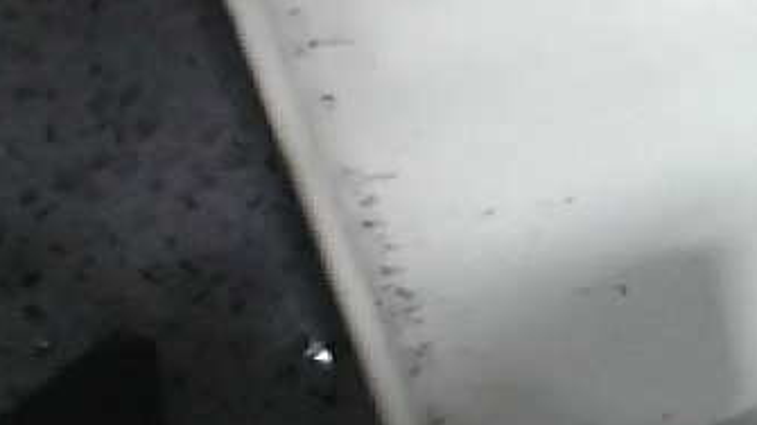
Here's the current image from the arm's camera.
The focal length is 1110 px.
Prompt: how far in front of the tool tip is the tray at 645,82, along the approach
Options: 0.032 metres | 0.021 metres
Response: 0.032 metres

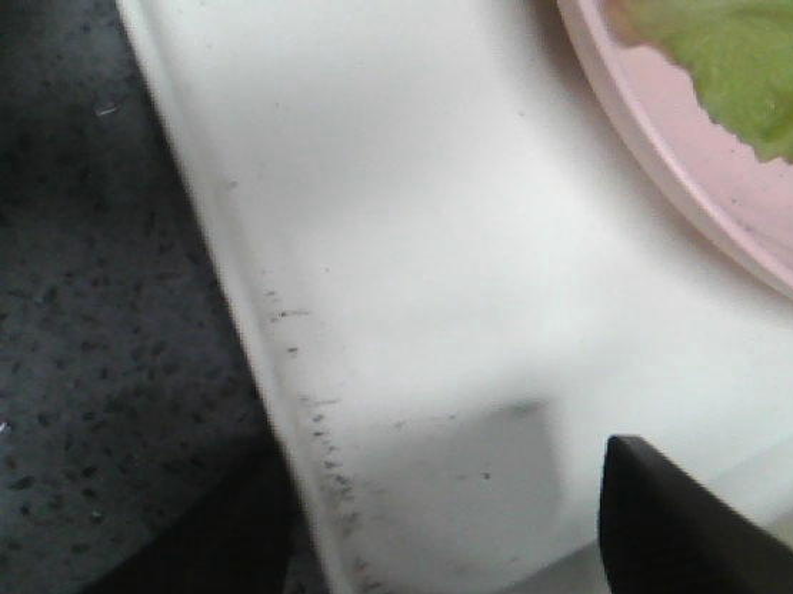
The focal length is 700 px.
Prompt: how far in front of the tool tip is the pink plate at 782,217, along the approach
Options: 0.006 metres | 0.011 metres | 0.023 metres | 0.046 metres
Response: 0.046 metres

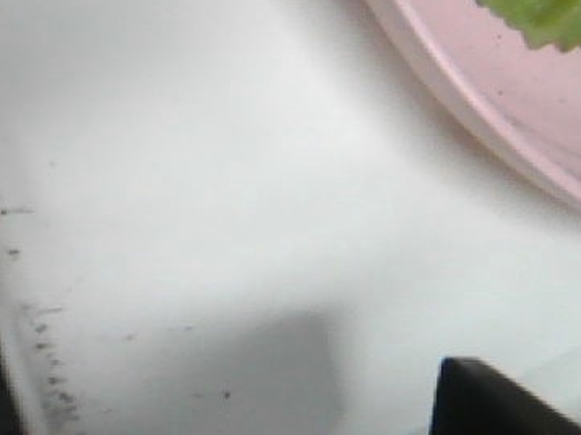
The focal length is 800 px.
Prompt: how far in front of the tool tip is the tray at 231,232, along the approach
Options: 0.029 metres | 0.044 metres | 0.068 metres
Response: 0.029 metres

